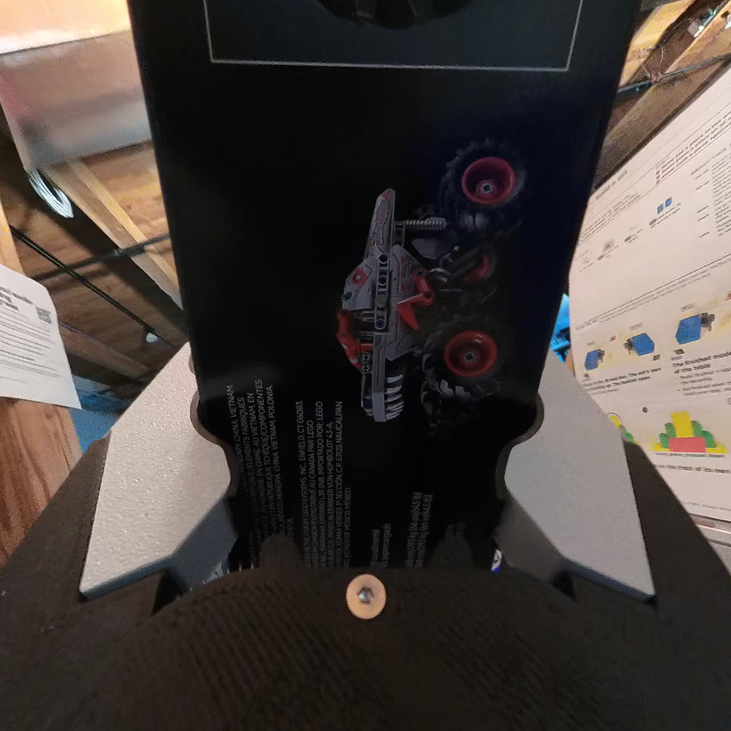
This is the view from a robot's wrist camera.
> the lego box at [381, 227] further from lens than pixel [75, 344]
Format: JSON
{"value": false}
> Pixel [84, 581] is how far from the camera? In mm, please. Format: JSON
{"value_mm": 56}
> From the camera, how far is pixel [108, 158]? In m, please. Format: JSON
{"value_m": 2.329}
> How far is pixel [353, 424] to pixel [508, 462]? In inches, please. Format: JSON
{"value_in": 1.5}
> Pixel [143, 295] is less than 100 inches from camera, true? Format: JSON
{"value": false}
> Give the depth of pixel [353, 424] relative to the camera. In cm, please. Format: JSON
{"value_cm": 9.0}
